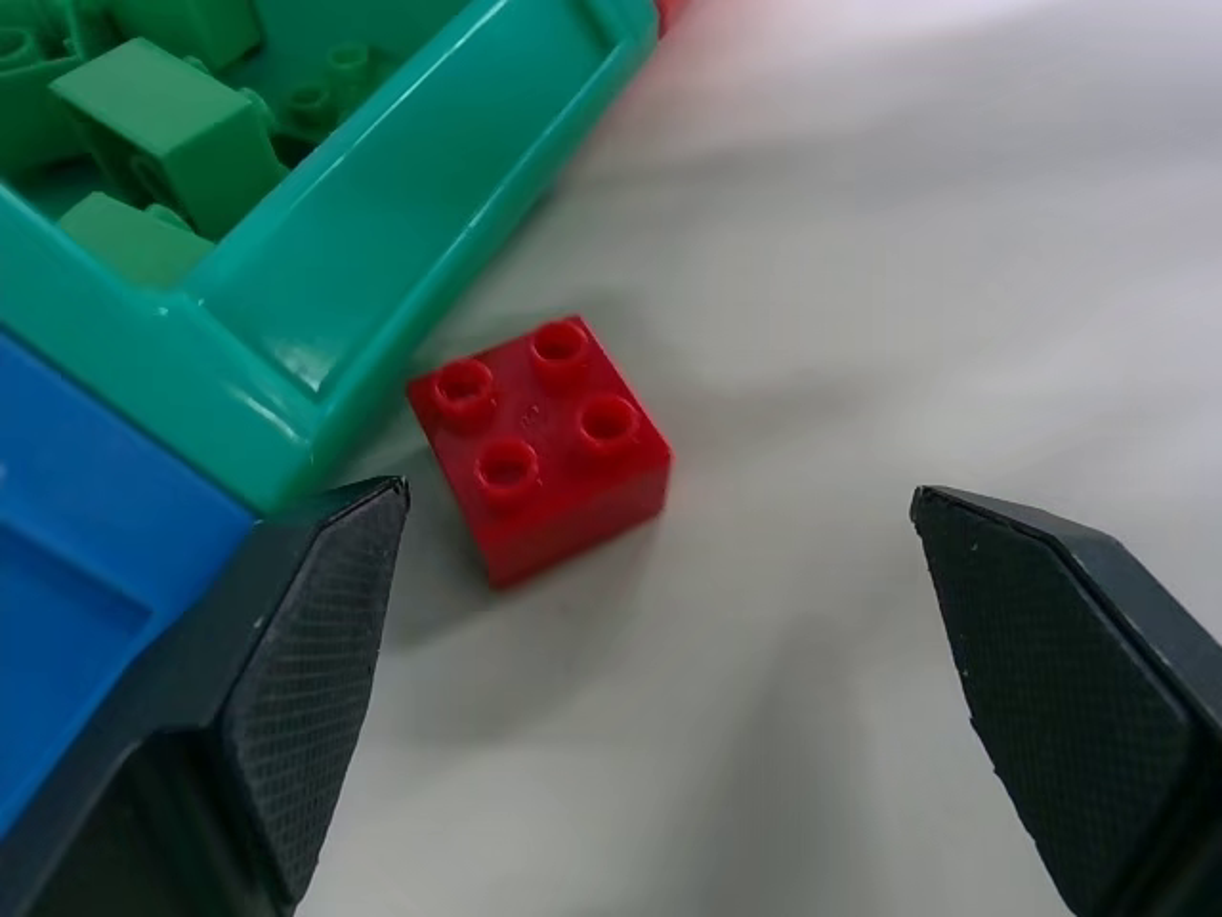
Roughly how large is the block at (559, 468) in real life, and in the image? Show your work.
Actual size ≈ 3.5 cm
Opposite edges: (503, 343), (593, 544)
Size in the image = sqrt((593 - 503)^2 + (544 - 343)^2) = 220 px
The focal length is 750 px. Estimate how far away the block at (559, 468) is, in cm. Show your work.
Distance = focal length * actual size / size in the image = 750 * 3.5 / 220 = 11.9 cm
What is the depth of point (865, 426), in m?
0.13
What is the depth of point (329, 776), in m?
0.07
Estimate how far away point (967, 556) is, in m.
0.09
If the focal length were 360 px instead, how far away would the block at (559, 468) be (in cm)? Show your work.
Distance = focal length * actual size / size in the image = 360 * 3.5 / 220 = 5.7 cm
